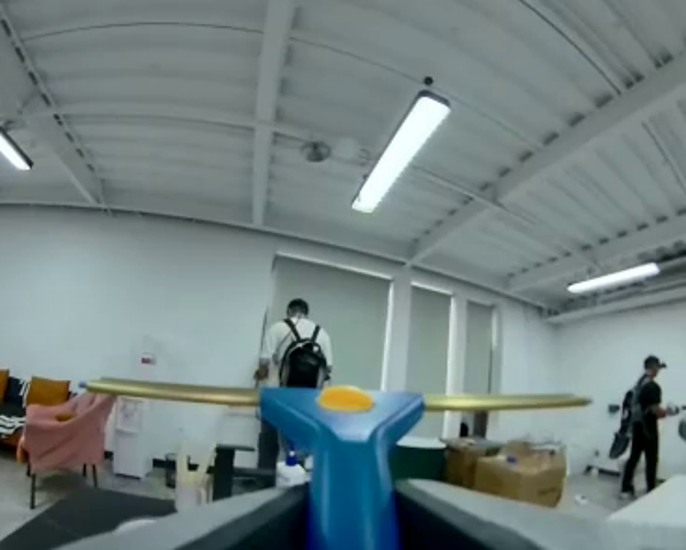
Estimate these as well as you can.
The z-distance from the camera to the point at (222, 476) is 0.50 metres.
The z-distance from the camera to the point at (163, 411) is 2.23 metres.
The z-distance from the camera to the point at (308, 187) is 2.67 metres.
